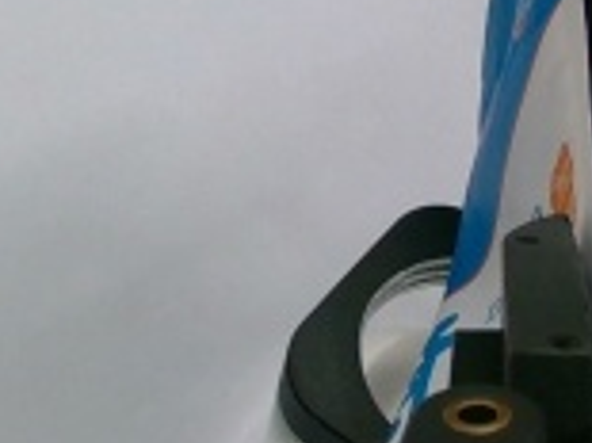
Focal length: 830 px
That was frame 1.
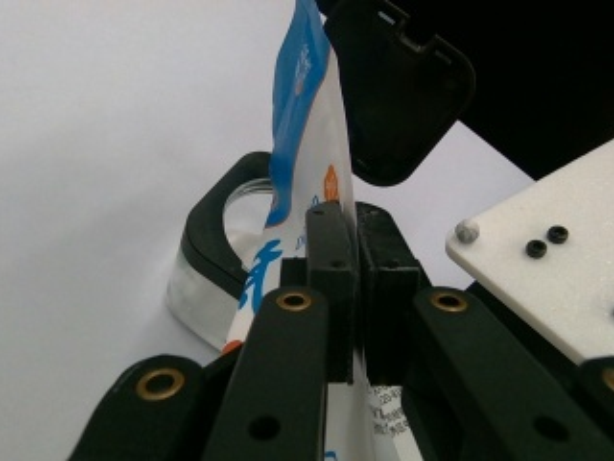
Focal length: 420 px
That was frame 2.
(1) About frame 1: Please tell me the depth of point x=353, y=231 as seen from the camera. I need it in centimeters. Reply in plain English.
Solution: Point x=353, y=231 appears at a camera distance of 30.9 cm.
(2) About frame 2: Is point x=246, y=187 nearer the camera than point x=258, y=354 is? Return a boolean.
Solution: False
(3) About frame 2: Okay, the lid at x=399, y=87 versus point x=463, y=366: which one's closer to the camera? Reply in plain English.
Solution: Comparing the lid at x=399, y=87 and point x=463, y=366, the smaller distance from the camera belongs to point x=463, y=366.
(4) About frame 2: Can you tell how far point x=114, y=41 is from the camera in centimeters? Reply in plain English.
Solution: The distance between the lens and point x=114, y=41 is 33.0 cm.
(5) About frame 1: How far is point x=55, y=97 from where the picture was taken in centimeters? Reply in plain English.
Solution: Looking through the camera, point x=55, y=97 is about 32.8 cm away.
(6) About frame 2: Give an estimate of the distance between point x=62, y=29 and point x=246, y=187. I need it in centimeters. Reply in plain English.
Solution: The Euclidean distance from point x=62, y=29 to point x=246, y=187 measures 24.2 cm.
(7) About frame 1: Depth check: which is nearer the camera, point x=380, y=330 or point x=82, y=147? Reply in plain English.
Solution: From the camera's viewpoint, the closer of point x=380, y=330 and point x=82, y=147 is point x=380, y=330.
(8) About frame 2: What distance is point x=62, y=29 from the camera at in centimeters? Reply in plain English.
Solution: From the lens, point x=62, y=29 is about 31.6 cm away.
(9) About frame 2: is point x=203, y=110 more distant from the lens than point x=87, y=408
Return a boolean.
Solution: True
